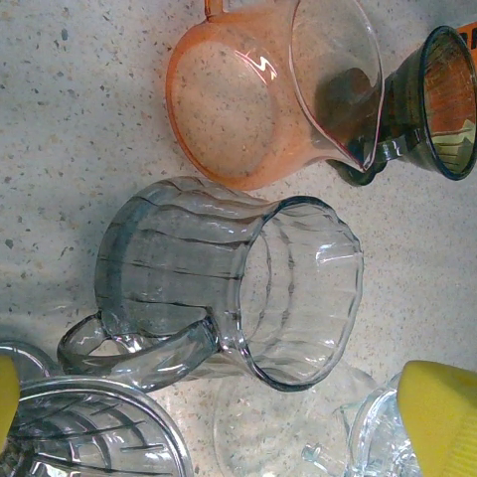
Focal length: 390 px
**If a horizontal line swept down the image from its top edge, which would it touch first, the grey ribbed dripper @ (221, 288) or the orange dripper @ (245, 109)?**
the orange dripper

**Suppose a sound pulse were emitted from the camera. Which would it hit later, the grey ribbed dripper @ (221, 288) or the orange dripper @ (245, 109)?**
the orange dripper

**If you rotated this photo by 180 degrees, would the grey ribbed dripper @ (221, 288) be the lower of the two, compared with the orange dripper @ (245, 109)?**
no

